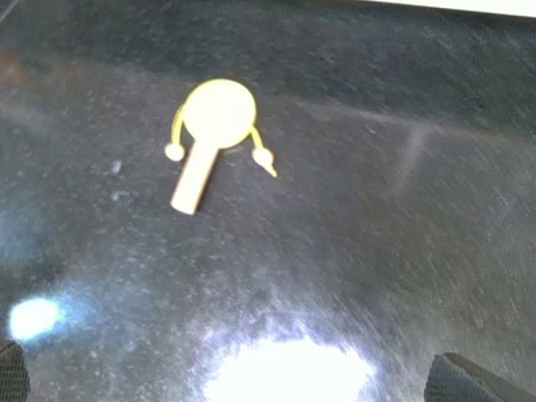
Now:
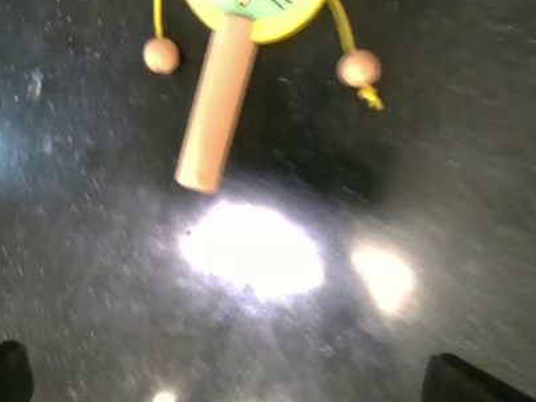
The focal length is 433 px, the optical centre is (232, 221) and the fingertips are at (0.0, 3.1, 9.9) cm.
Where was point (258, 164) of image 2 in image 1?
[218, 204]
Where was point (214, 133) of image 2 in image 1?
[191, 187]
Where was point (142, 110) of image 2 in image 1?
[164, 178]
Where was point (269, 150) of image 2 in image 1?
[223, 197]
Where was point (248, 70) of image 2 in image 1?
[213, 159]
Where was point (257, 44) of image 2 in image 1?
[219, 148]
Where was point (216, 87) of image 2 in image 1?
[196, 162]
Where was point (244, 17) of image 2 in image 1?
[211, 135]
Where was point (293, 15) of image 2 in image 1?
[233, 134]
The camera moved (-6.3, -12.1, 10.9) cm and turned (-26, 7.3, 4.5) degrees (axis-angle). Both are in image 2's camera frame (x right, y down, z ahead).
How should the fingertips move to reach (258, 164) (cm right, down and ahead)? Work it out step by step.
Same point in image 1: (218, 204)
Lens distortion: small
Without the rotation = (218, 204) rotated by (26, -7.3, -4.5) degrees = (145, -10)
Shift in y = -10 - 164 = -174 px
Pixels from centre = -10 - 221 = -231 px
Depth = (focal length × move down - pixels from centre × move ahead) / shift = (433 × (-12.1) - (-231) × 10.9) / (-174) = (-5239.3 - (-2517.9)) / (-174) = -2721.4 / (-174) = 15.6 cm
Right of the camera = (x - centre x) × depth / focal length = (258 - 232) × 15.6 / 433 = 0.9 cm
Down from the camera = (y - centre y) × depth / focal length = (164 - 221) × 15.6 / 433 = -2.1 cm
Offset = (right, down, depth) - fingertips = (0.9, -2.1, 15.6) - (0.0, 3.1, 9.9) = (0.9, -5.2, 5.7) cm
If I closed now, would that point be between the fingertips? no
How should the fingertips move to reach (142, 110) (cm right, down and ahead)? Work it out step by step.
Same point in image 1: (164, 178)
Lens distortion: small
Without the rotation = (164, 178) rotated by (26, -7.3, -4.5) degrees = (76, -42)
Shift in y = -42 - 110 = -152 px
Pixels from centre = -42 - 221 = -263 px
Depth = (focal length × move down - pixels from centre × move ahead) / shift = (433 × (-12.1) - (-263) × 10.9) / (-152) = (-5239.3 - (-2866.7)) / (-152) = -2372.6 / (-152) = 15.6 cm
Right of the camera = (x - centre x) × depth / focal length = (142 - 232) × 15.6 / 433 = -3.2 cm
Down from the camera = (y - centre y) × depth / focal length = (110 - 221) × 15.6 / 433 = -4.0 cm
Offset = (right, down, depth) - fingertips = (-3.2, -4.0, 15.6) - (0.0, 3.1, 9.9) = (-3.2, -7.1, 5.7) cm
If I closed now, would that point be between the fingertips? no
